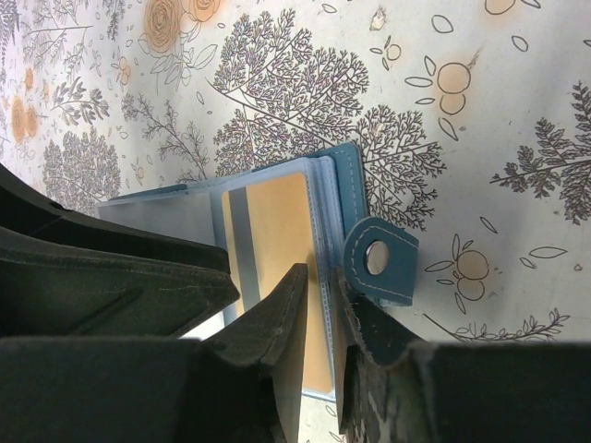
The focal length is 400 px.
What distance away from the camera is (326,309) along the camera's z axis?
5.97 inches

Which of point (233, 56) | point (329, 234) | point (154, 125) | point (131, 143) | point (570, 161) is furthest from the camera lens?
point (131, 143)

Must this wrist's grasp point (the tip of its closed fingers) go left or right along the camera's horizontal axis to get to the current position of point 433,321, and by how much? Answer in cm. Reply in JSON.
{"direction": "right", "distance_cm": 3.9}

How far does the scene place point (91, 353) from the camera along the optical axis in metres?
0.034

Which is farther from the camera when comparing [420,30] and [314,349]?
[314,349]

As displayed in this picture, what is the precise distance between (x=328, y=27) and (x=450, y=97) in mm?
59

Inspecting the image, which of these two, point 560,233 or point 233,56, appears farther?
point 233,56

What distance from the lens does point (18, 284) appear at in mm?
139

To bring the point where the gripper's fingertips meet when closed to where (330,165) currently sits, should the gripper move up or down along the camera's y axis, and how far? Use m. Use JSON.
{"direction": "up", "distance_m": 0.041}

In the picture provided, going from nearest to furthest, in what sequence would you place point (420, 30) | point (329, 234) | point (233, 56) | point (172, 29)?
point (420, 30)
point (329, 234)
point (233, 56)
point (172, 29)

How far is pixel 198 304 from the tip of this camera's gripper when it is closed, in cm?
4.8

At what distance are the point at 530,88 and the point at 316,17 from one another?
0.087 metres

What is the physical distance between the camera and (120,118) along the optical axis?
273 millimetres

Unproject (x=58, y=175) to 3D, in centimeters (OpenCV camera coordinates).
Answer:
(-20.5, -4.0, 35.8)

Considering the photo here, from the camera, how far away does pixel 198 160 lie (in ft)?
0.717

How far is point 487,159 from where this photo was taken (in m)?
0.119

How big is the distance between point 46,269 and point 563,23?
0.576 feet

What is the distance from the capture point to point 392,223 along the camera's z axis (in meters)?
0.142

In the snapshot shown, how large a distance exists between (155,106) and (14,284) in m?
0.137

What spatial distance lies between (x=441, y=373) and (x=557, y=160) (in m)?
0.101

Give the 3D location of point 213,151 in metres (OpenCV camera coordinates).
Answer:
(-0.042, -0.036, 0.209)

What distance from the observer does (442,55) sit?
0.411 feet

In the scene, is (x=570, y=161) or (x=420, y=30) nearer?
(x=570, y=161)

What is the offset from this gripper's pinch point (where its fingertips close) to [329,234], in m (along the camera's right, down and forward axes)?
(0.004, -0.015, 0.002)

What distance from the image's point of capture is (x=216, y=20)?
19.9 centimetres

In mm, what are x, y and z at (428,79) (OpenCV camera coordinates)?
(44, -47, 129)

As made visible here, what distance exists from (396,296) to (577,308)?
0.053 meters
